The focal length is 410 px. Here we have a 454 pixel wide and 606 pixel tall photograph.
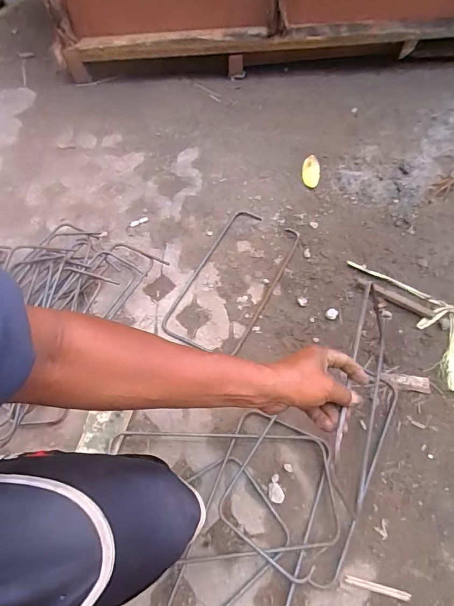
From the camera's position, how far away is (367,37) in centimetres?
114.2

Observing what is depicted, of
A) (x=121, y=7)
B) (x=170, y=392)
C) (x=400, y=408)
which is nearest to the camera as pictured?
(x=170, y=392)

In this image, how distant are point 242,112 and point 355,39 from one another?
0.366 meters

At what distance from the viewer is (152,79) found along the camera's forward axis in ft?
4.229

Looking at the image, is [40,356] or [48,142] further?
[48,142]

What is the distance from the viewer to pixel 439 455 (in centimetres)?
67.2

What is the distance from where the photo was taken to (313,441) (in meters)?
0.684

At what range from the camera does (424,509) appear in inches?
24.87

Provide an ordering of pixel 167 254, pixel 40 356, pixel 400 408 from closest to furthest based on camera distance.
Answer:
1. pixel 40 356
2. pixel 400 408
3. pixel 167 254

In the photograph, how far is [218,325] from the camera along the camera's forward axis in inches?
32.13

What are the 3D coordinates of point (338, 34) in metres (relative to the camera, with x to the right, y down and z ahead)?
(0.307, -0.737, 1.140)

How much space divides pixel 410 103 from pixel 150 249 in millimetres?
822

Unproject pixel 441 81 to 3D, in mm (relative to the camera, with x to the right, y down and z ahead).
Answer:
(611, -629, 1179)

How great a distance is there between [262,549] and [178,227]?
2.146 feet

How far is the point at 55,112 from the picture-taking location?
4.047 ft

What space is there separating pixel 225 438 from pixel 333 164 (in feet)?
2.370

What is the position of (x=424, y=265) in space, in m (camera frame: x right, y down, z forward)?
(0.414, -0.079, 0.869)

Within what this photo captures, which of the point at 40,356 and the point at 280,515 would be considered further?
the point at 280,515

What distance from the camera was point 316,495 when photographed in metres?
0.646

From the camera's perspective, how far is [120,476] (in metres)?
0.436

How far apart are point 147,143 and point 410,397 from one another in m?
0.898

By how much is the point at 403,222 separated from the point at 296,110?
480mm

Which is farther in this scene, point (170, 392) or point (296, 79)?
point (296, 79)
